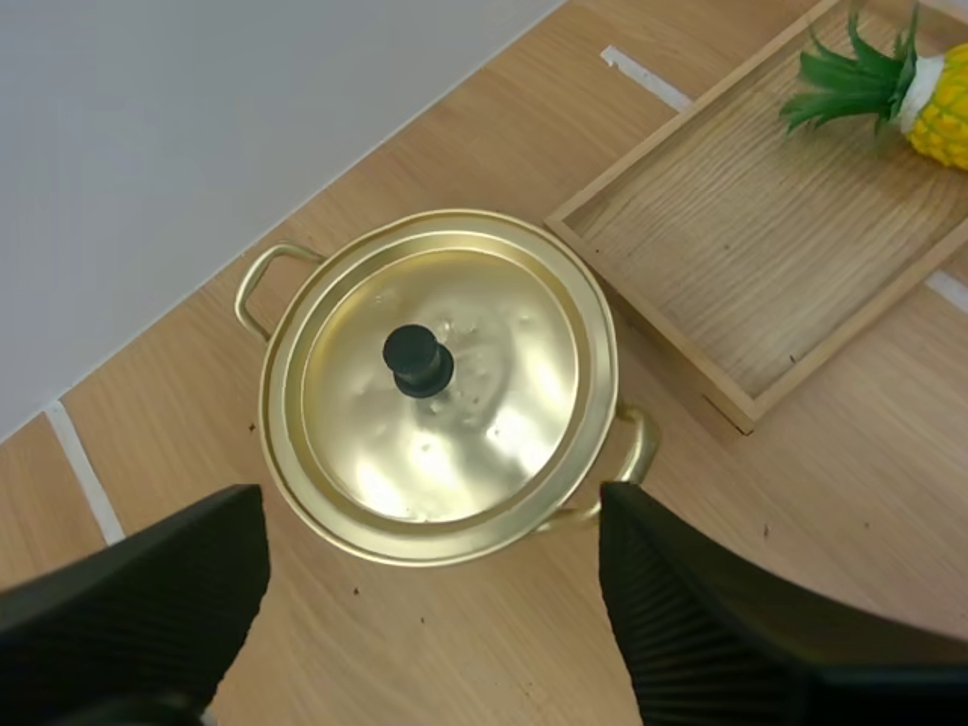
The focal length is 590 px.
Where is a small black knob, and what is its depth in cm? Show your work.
Location: (418, 360)
Endpoints: (402, 327), (435, 393)
Size in pixels = √((435 - 402)² + (393 - 327)²) = 74 px
Physical size ≈ 3.3 cm
Distance = focal length · physical size / size in pixels = 590 · 3.3 / 74 = 26.3 cm
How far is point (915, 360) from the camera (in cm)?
29.4
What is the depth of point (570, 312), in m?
0.265
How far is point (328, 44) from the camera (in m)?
0.339
